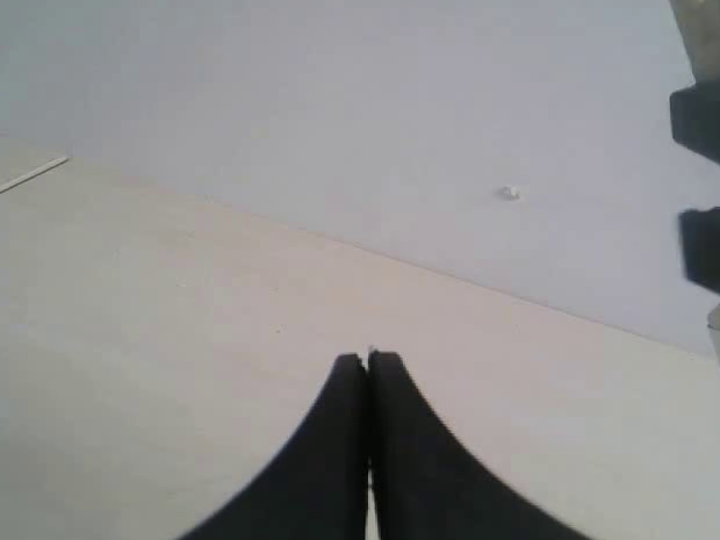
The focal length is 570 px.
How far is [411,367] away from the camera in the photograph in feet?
1.72

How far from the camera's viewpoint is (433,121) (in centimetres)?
63.4

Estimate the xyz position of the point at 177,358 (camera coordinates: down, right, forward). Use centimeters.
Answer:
(6.8, -14.1, 44.6)

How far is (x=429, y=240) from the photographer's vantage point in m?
0.71

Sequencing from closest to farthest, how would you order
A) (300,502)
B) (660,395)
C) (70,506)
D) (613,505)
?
1. (300,502)
2. (70,506)
3. (613,505)
4. (660,395)

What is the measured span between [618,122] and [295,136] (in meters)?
0.36

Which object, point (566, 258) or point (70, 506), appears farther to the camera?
point (566, 258)

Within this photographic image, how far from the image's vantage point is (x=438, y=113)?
630mm

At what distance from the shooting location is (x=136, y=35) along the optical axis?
2.029 ft

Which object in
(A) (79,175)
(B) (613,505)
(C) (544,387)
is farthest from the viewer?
(A) (79,175)

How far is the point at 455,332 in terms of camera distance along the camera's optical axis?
604 millimetres

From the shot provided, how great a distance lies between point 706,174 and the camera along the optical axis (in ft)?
2.08

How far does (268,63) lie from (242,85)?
4.1cm

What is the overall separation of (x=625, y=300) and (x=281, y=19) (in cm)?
52.7

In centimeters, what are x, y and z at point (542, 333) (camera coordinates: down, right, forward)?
(7.3, 20.9, 66.0)

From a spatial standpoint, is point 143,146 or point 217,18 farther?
point 143,146

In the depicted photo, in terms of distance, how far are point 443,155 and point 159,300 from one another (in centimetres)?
34.7

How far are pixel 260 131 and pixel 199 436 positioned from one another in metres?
0.38

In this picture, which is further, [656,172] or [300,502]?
[656,172]

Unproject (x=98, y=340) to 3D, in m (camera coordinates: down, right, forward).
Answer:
(0.053, -0.198, 0.438)

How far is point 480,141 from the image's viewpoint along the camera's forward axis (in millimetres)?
641

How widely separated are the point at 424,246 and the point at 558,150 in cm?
19.1

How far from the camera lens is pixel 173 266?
559mm
